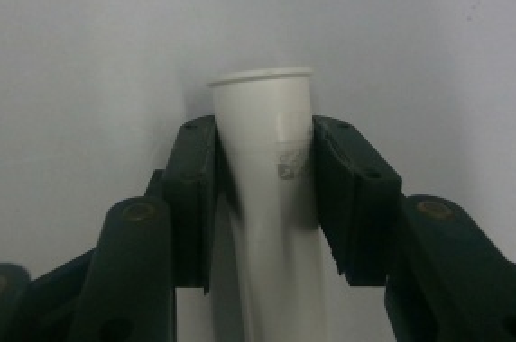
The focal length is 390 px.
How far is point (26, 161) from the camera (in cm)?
10.4
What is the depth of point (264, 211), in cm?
8.2
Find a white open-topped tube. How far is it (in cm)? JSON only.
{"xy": [264, 116], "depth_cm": 8.1}
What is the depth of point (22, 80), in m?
0.10
